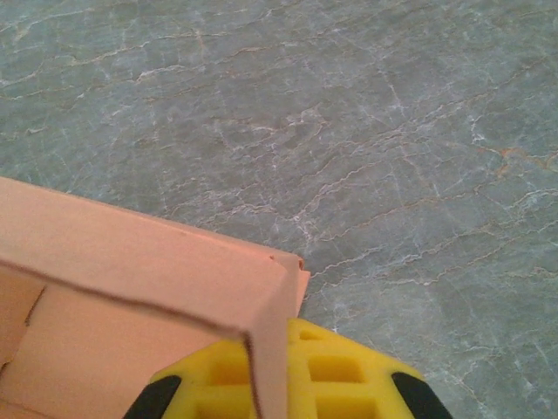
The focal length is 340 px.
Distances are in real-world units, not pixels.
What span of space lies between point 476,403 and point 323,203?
0.135 meters

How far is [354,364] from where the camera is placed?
0.230 ft

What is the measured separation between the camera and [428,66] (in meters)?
0.274

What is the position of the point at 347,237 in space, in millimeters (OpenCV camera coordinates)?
(40, 19, 213)

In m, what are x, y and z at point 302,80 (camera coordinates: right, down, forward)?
(0.016, -0.101, 0.272)

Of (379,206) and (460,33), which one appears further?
(460,33)

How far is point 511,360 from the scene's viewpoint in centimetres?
17.9

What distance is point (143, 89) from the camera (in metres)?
0.275

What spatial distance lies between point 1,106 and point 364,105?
0.952 ft

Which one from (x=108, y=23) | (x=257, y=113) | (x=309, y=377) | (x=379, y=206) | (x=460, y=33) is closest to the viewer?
(x=309, y=377)

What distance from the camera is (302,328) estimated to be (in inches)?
3.34

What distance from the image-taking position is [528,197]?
0.219m

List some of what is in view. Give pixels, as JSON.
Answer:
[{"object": "upright card wall", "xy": [166, 262]}]

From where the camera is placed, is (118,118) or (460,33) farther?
(460,33)

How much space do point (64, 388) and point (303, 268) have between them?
0.143 meters

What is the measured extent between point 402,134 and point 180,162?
0.160m

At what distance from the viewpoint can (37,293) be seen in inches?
7.54

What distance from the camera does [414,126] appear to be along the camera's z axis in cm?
24.8
